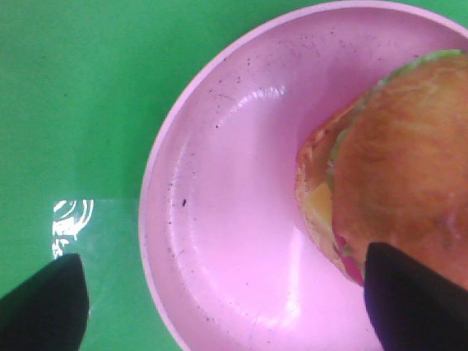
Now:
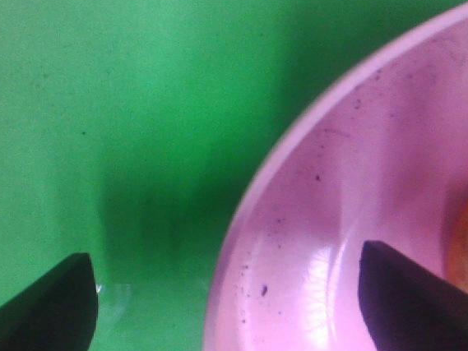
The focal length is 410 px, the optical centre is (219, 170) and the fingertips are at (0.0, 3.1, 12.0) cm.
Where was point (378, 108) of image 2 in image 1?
[251, 83]
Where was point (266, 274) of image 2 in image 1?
[185, 191]
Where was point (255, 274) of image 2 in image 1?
[177, 190]
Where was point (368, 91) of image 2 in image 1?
[244, 72]
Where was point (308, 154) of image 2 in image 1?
[209, 111]
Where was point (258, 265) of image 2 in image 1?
[179, 184]
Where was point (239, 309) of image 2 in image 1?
[167, 214]
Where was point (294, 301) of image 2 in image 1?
[205, 211]
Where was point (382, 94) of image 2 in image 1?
[253, 74]
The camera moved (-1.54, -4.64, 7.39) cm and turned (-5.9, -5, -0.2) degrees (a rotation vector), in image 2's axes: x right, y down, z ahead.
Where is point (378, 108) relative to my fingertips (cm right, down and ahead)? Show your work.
Same point in image 1: (251, 83)
Lens distortion: small
With the camera's turn undone = (251, 83) rotated by (5.9, 5, 0.2) degrees = (289, 37)
Shift in x = 289 - 378 = -89 px
Pixels from centre = 289 - 219 = 70 px
Depth = (focal length * move right - pixels from centre * move ahead) / shift = (410 * (-1.54) - 70 * 7.39) / (-89) = (-631.4 - 517.3) / (-89) = -1148.7 / (-89) = 12.9 cm
Right of the camera = (x - centre x) * depth / focal length = (378 - 219) * 12.9 / 410 = 5.0 cm
Down from the camera = (y - centre y) * depth / focal length = (108 - 170) * 12.9 / 410 = -2.0 cm
Offset = (right, down, depth) - fingertips = (5.0, -2.0, 12.9) - (0.0, 3.1, 12.0) = (5.0, -5.1, 0.9) cm
Between the fingers? no
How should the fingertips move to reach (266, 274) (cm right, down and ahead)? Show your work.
Same point in image 1: (185, 191)
Lens distortion: small
With the camera's turn undone = (185, 191) rotated by (5.9, 5, 0.2) degrees = (221, 149)
Shift in y = 149 - 274 = -125 px
Pixels from centre = 149 - 170 = -21 px
Depth = (focal length * move down - pixels from centre * move ahead) / shift = (410 * (-4.64) - (-21) * 7.39) / (-125) = (-1902.4 - (-155.19)) / (-125) = -1747.21 / (-125) = 14.0 cm
Right of the camera = (x - centre x) * depth / focal length = (266 - 219) * 14.0 / 410 = 1.6 cm
Down from the camera = (y - centre y) * depth / focal length = (274 - 170) * 14.0 / 410 = 3.6 cm
Offset = (right, down, depth) - fingertips = (1.6, 3.6, 14.0) - (0.0, 3.1, 12.0) = (1.6, 0.5, 2.0) cm
Between the fingers? no
